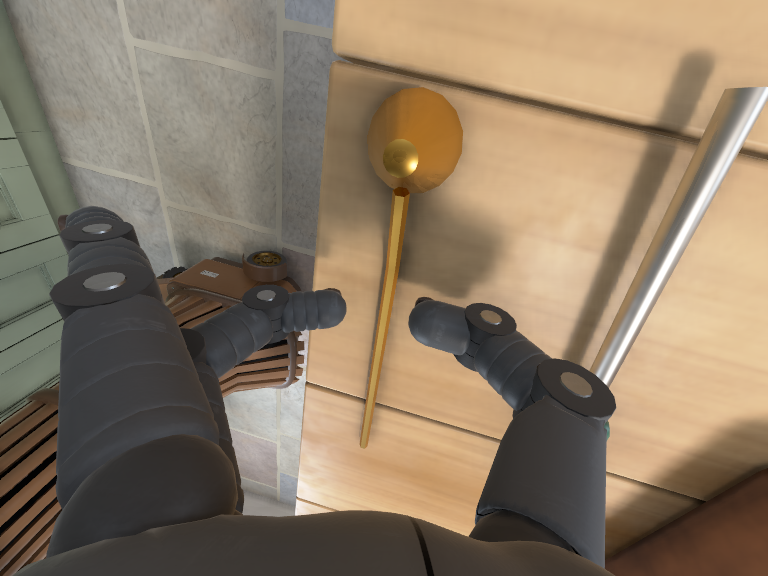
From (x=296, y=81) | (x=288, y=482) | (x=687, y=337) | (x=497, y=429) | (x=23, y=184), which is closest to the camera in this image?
(x=687, y=337)

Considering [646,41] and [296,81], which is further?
[296,81]

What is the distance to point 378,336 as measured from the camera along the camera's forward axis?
0.155 meters

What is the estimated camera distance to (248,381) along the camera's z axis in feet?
3.094

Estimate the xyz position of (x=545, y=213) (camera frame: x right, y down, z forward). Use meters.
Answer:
(0.063, -0.029, 0.115)

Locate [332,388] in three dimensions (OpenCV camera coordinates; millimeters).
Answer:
(-34, 66, 195)

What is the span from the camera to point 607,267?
121 mm

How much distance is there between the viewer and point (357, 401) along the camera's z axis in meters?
0.197

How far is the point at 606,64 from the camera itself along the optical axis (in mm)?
90

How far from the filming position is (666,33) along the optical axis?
0.277ft

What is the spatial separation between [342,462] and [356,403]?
7.9 cm

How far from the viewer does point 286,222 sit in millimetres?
992

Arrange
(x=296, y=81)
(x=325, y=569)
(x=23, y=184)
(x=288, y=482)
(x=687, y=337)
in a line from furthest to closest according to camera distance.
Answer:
(x=288, y=482)
(x=23, y=184)
(x=296, y=81)
(x=687, y=337)
(x=325, y=569)

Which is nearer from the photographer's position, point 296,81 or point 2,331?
point 296,81

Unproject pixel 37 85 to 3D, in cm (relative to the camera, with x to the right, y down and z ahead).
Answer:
(-107.2, -62.7, 91.4)

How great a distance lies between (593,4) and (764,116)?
6.3cm

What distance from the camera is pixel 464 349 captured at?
0.362 feet

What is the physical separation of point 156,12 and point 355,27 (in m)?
1.070

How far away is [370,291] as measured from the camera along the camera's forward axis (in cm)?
14.9

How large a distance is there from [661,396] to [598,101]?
144 millimetres

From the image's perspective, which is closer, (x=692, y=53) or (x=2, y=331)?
(x=692, y=53)

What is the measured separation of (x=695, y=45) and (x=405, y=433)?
0.724ft

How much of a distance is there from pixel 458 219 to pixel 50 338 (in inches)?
63.66
